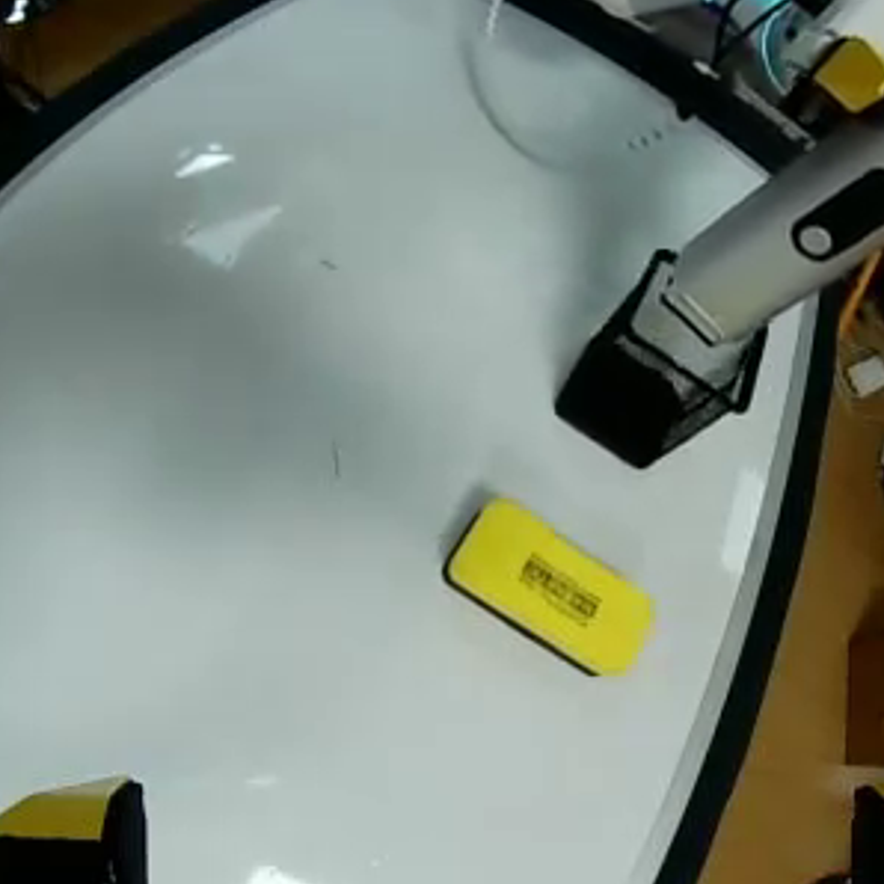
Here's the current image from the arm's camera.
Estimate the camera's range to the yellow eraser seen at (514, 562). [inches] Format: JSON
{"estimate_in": 12.5}
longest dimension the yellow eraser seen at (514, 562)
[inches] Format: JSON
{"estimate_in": 4.4}
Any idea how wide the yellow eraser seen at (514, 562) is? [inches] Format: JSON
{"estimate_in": 2.1}
